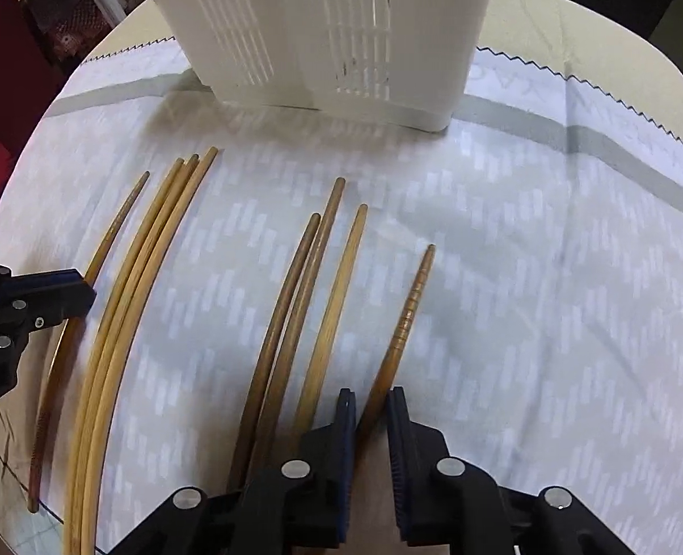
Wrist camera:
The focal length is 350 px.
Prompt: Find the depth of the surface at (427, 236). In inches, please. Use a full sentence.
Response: From the lens, the surface at (427, 236) is about 5.5 inches away.

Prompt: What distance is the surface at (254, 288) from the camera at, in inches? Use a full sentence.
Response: The surface at (254, 288) sits 5.5 inches from the camera.

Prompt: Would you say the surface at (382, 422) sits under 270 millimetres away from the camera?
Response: yep

